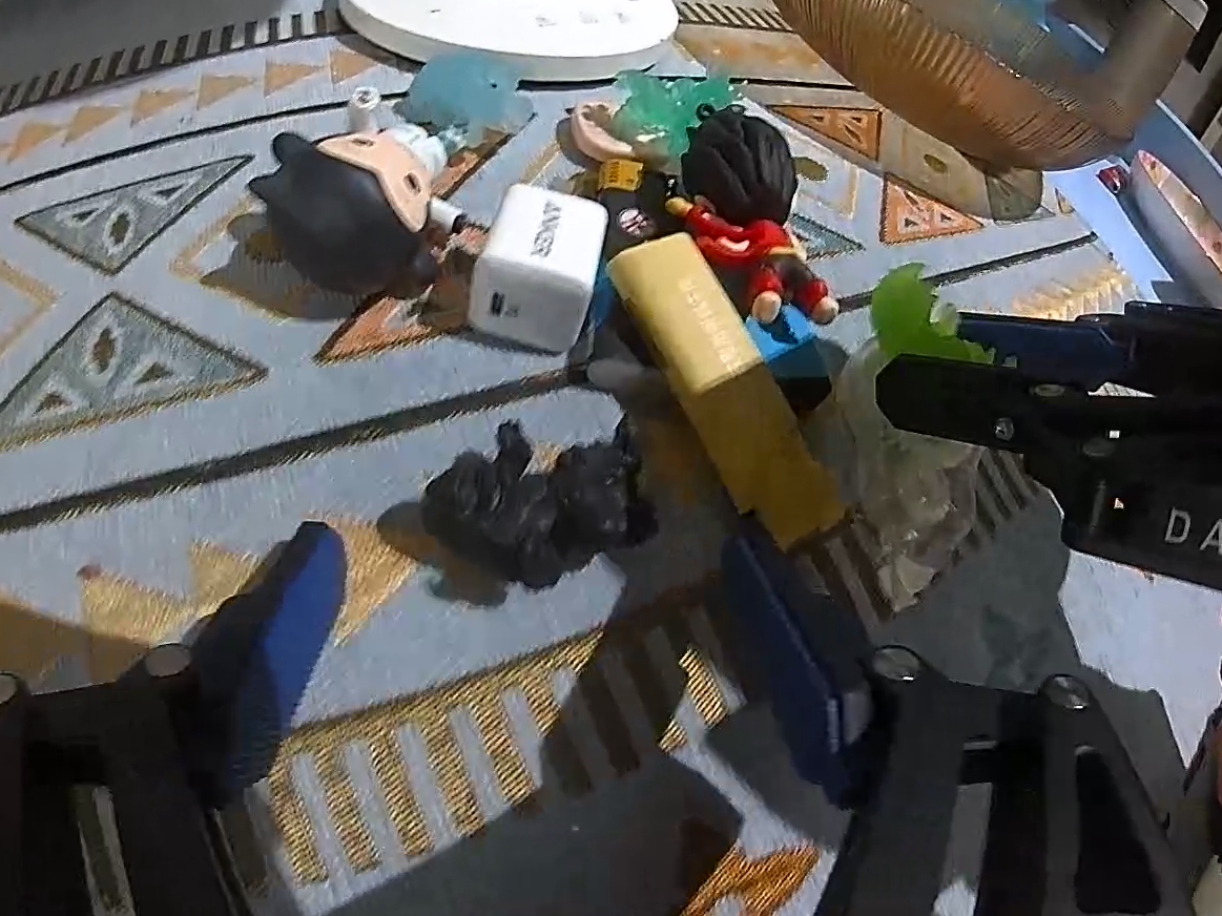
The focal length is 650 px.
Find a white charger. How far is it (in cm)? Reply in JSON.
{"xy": [538, 266], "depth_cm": 14.0}
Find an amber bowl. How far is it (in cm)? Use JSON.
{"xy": [906, 24], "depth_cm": 20.6}
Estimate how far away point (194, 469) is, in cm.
12.7
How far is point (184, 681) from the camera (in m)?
0.067
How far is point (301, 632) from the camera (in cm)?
9.0
